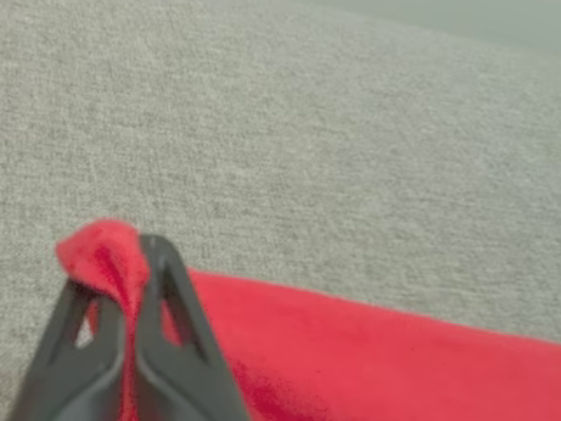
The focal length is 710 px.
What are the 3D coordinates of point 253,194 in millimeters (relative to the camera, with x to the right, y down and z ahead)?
(-8, -5, 200)

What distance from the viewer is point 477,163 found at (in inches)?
10.19

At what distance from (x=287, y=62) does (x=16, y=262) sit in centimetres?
14.4

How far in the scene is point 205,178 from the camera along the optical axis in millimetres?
197

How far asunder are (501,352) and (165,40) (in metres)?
0.144

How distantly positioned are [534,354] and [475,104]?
0.132m

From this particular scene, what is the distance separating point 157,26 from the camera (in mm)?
249

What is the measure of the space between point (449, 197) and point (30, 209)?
5.27 inches

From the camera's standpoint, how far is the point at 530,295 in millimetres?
218

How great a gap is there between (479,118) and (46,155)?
17.1cm

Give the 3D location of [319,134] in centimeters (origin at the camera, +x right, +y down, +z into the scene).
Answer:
(1.2, -2.5, 23.5)

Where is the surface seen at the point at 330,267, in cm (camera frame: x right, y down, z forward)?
(1.2, 1.5, 19.2)

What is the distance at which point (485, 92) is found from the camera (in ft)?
0.997

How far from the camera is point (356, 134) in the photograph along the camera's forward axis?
0.799ft

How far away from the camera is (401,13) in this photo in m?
0.692

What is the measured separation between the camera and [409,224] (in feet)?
0.717

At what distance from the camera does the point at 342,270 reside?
0.193 meters
